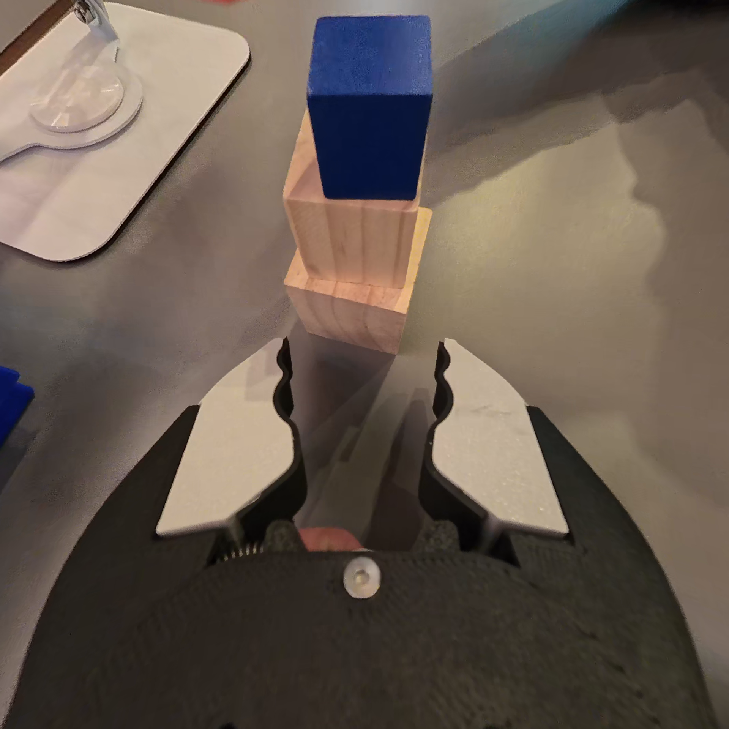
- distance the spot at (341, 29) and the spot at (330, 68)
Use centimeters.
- 1.2 centimetres
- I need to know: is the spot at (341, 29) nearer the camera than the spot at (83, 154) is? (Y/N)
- Y
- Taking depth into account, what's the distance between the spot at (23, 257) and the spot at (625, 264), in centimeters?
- 36.1 centimetres
